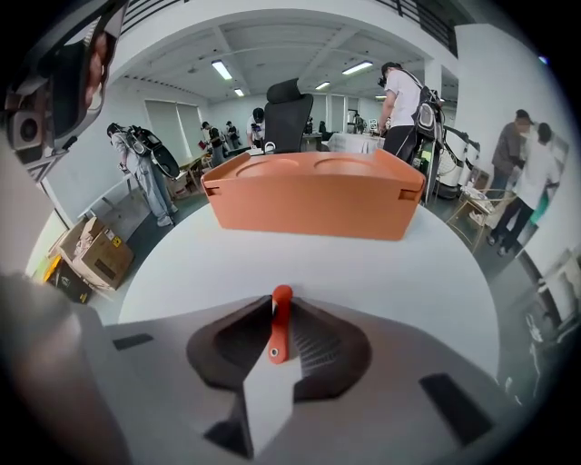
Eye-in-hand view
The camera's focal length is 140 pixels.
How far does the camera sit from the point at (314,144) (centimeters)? ~378.6 cm
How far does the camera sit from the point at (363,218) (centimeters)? ~13.4 cm
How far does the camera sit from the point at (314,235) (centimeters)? ~16.4 cm
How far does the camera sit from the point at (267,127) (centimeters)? ~105.7 cm
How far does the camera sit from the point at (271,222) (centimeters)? ~16.8 cm
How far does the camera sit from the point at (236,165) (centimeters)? ~19.3 cm
